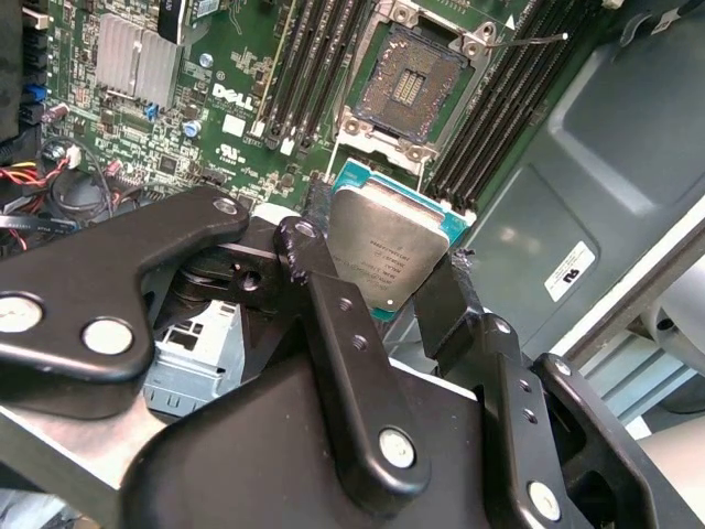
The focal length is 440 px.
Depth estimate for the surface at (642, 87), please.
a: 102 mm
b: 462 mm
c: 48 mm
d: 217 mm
d
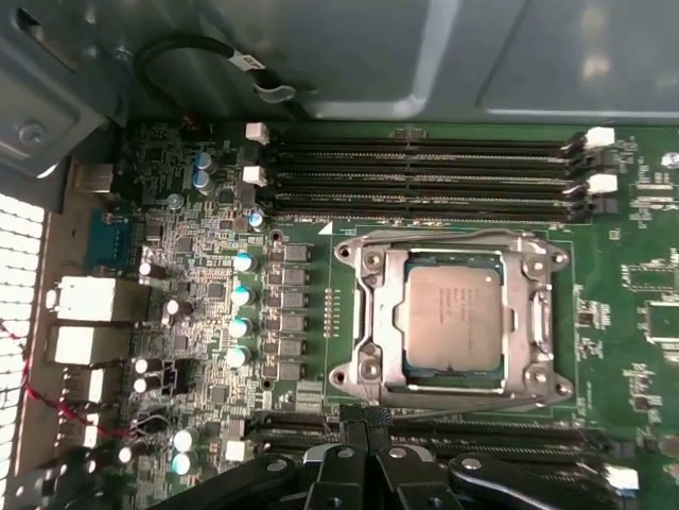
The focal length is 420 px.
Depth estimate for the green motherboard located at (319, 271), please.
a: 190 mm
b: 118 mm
a
